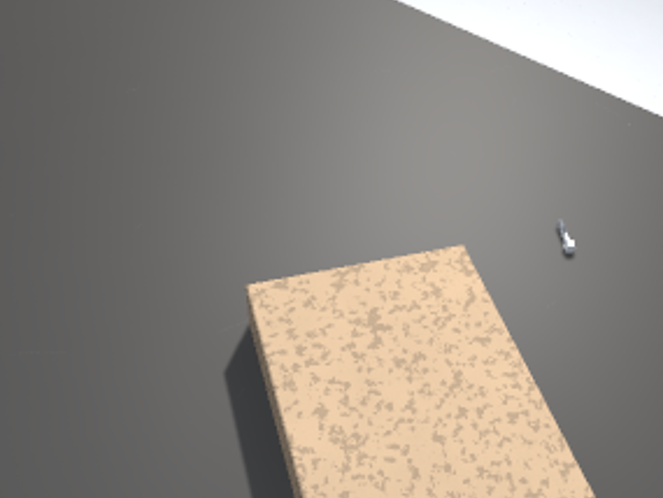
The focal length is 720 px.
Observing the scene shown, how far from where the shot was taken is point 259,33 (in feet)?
1.802

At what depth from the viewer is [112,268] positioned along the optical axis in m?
0.392

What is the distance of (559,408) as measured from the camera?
0.337 meters

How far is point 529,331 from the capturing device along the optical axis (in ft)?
1.209

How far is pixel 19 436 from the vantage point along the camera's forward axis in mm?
328

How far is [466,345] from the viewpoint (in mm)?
325

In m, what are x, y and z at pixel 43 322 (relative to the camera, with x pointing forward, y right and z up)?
(0.368, -0.132, -0.035)

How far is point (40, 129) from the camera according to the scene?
464 millimetres

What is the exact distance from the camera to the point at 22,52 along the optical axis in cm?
51.6

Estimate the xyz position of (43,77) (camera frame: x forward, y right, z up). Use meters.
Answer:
(0.499, -0.176, 0.107)
